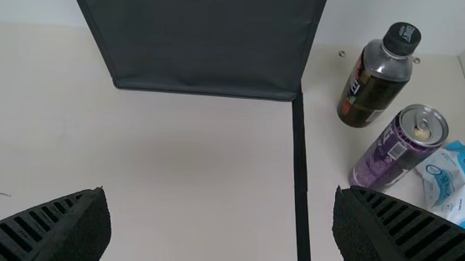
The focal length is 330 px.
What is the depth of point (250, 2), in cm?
38.5
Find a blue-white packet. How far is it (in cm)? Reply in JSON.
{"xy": [458, 184], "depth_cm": 42.8}
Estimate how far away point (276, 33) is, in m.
0.426
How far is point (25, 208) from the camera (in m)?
0.436
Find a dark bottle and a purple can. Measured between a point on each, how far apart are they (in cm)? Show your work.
Dark bottle: at (377, 79), depth ≈ 43.0 cm
Purple can: at (400, 145), depth ≈ 35.9 cm
Gap in the image plane ≈ 9.3 cm
Depth gap = 43.0 − 35.9 = 7.1 cm
Distance = √(gap in the image plane² + depth gap²) = √(9.3² + 7.1²) = 11.7 cm
